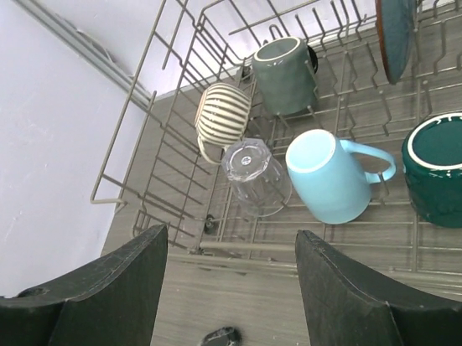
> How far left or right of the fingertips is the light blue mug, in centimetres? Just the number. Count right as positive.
10.3
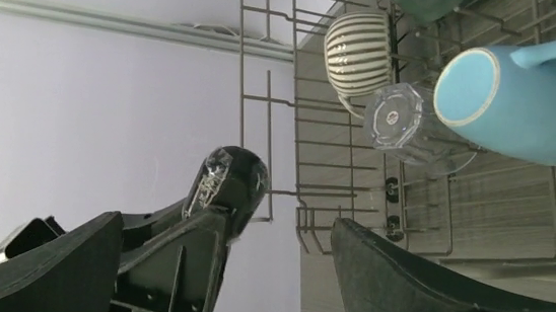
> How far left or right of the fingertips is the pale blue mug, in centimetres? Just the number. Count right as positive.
17.6
